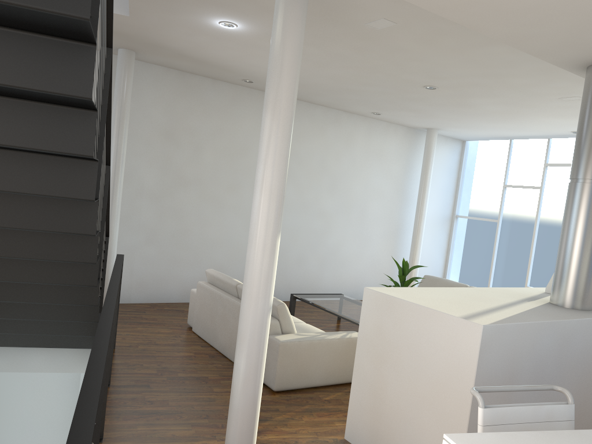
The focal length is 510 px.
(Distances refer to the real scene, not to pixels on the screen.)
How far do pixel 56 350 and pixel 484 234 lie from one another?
18.8ft

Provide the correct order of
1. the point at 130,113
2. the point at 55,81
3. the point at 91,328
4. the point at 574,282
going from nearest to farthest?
the point at 55,81 → the point at 574,282 → the point at 91,328 → the point at 130,113

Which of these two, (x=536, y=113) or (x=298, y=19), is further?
(x=536, y=113)

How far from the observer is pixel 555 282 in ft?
9.64

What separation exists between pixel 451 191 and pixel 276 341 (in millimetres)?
5153

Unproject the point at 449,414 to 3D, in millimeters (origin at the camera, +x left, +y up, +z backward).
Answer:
(-671, -784, -2239)

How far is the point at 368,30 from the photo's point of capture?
3324 millimetres

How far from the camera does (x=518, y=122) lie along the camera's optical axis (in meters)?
5.74

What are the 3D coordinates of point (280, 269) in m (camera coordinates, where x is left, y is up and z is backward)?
(0.19, -0.41, -6.16)

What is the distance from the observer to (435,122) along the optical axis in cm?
641

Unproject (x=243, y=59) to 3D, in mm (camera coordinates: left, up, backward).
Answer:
(455, 1527, -4458)

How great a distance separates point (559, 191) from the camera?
21.1 ft

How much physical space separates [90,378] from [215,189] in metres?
4.26

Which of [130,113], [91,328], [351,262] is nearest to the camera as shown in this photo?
[91,328]

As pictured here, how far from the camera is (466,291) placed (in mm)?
3058

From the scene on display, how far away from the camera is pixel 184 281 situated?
5516 mm

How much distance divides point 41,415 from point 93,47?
529 centimetres

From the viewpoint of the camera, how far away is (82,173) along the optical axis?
6.63 ft

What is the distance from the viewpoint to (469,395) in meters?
2.16

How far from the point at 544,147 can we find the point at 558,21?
4.80 m

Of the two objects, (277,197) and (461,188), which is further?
(461,188)

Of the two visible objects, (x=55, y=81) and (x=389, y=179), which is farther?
(x=389, y=179)

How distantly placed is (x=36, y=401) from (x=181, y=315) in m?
2.10
